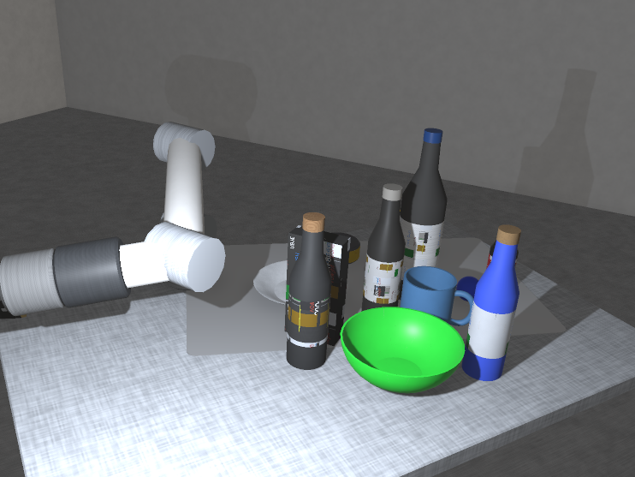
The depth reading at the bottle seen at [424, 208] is 1.05 m.
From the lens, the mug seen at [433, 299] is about 0.98 m away.
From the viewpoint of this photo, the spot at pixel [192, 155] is 0.97 m away.
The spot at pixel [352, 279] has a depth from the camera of 1.19 m.
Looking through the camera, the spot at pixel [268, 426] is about 0.82 m away.
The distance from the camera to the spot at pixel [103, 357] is 0.94 m.
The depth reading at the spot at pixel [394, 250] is 1.00 m.
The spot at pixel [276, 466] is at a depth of 0.76 m.
